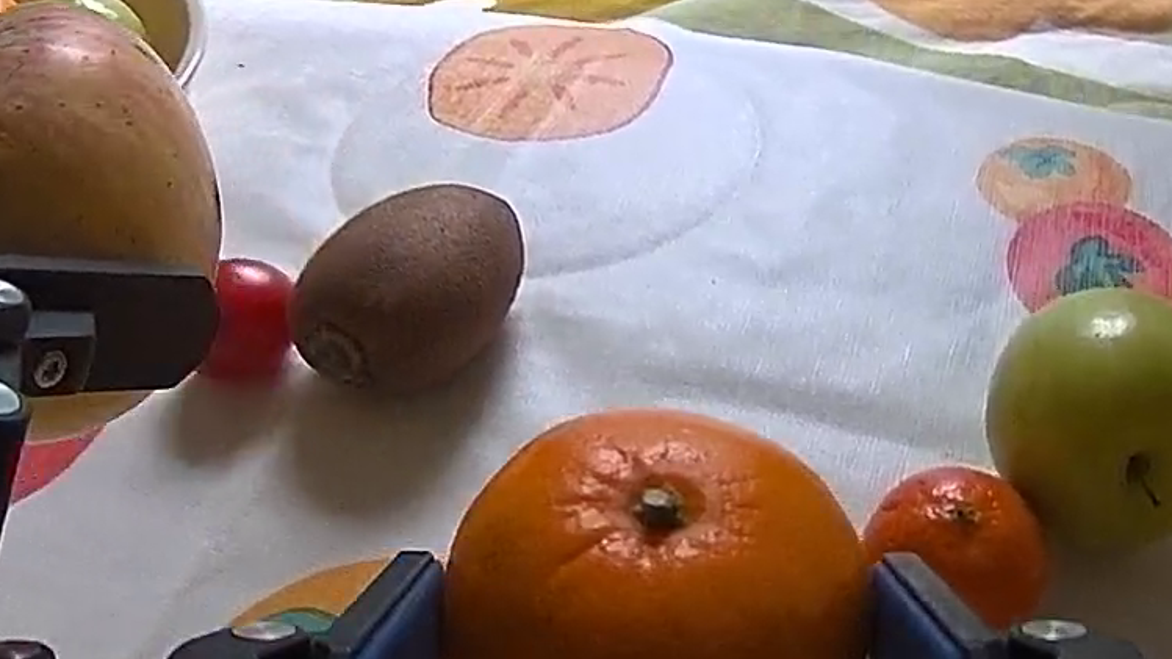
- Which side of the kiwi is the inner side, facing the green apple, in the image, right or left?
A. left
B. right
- B.
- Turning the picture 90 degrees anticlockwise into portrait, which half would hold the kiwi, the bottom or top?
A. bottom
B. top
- A.
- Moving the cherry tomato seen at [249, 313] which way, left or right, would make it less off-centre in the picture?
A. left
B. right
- B.
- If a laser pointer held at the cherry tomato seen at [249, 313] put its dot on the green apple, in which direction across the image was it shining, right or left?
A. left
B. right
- B.
